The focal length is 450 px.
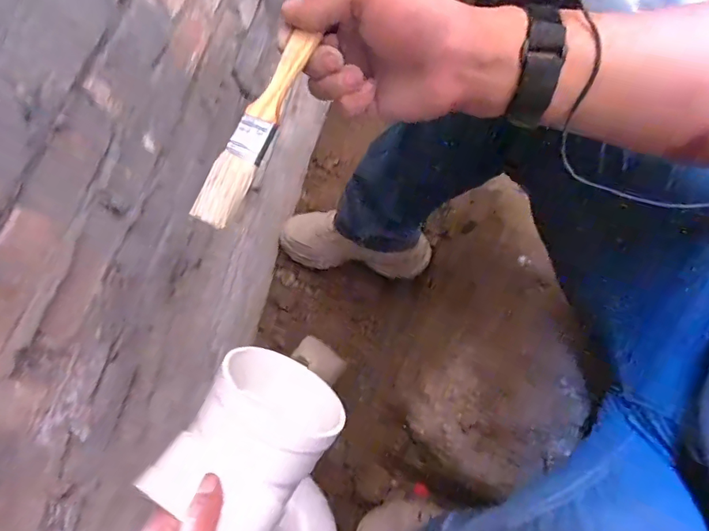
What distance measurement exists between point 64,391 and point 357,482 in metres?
0.475

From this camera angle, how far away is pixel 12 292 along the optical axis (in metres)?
0.322

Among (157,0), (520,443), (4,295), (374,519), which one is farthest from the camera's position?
(374,519)

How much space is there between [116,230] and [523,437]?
20.82 inches

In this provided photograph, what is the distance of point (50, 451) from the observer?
0.400 m

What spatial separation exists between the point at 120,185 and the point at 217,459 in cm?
25.3

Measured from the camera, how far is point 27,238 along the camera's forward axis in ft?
1.064

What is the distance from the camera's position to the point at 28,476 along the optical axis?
384 mm

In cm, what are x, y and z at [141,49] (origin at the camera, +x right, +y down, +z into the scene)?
(-19.1, -19.3, 40.7)

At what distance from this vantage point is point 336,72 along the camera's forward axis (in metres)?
0.303

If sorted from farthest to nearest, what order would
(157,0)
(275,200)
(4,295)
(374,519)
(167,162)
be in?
(275,200) → (374,519) → (167,162) → (157,0) → (4,295)

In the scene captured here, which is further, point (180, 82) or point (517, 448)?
point (517, 448)

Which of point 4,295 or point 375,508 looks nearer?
point 4,295

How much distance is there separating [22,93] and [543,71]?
328 millimetres

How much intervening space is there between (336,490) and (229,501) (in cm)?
41.5

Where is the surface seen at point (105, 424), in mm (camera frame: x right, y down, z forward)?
(-256, 163, 466)

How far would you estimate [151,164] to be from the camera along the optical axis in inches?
17.66

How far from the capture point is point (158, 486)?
341mm

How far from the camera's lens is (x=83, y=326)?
15.81 inches

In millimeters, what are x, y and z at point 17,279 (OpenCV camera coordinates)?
(-240, 10, 323)

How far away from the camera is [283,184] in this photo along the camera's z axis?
81.0 centimetres

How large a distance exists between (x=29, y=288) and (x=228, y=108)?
34.0cm

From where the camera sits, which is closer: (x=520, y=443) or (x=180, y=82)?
(x=180, y=82)
